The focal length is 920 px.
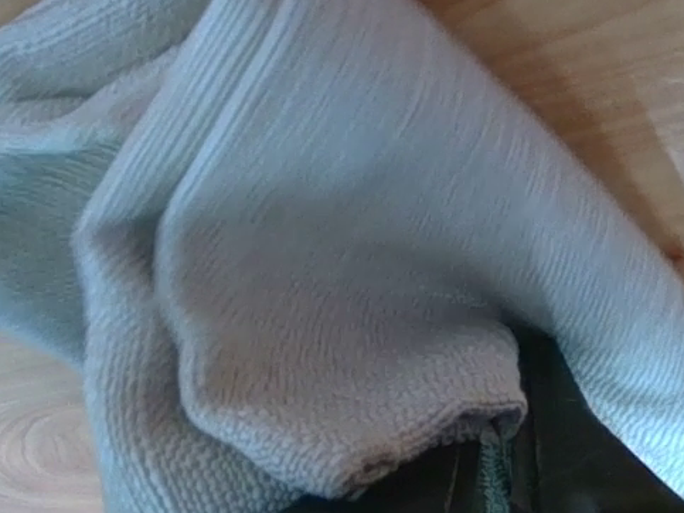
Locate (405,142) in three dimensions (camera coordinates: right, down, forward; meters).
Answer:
(0.008, -0.013, 0.105)

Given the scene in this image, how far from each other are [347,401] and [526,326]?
3.0 cm

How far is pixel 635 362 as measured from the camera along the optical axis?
12.4cm

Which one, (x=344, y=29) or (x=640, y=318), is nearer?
(x=344, y=29)

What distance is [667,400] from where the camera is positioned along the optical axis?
129mm

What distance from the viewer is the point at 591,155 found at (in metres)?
0.122

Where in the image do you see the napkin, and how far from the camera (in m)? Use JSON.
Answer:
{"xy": [308, 252], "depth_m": 0.112}

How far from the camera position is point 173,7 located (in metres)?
0.114

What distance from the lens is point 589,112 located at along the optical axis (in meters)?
0.116

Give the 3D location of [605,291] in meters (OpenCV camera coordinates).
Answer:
(0.035, 0.005, 0.118)

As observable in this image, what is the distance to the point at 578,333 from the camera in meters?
0.122

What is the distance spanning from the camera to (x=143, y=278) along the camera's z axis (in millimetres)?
112

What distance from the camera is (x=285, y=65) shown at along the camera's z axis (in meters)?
0.100

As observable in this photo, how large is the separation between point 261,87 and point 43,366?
0.413 feet

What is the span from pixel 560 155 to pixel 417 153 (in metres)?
0.020

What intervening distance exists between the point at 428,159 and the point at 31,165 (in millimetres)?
59

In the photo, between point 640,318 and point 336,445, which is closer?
point 336,445
